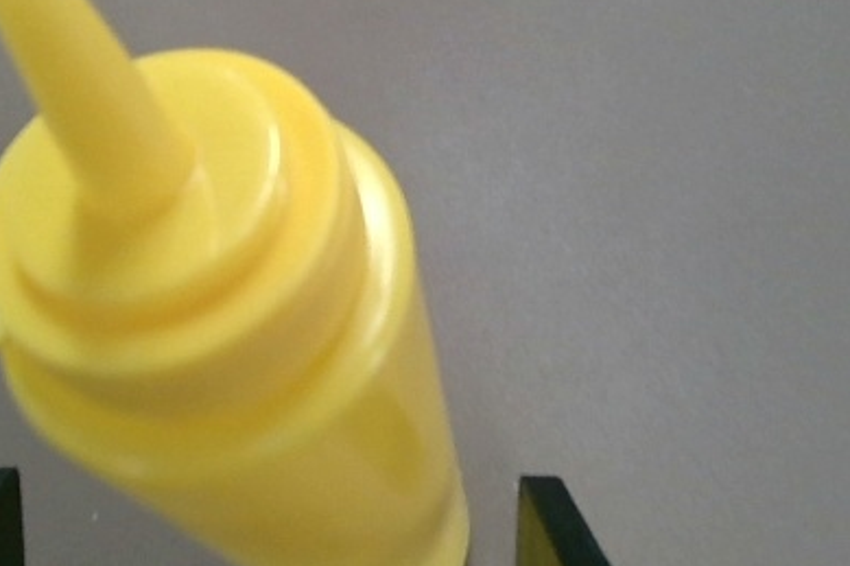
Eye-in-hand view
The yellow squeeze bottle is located 10.3 cm from the end effector's fingertips.
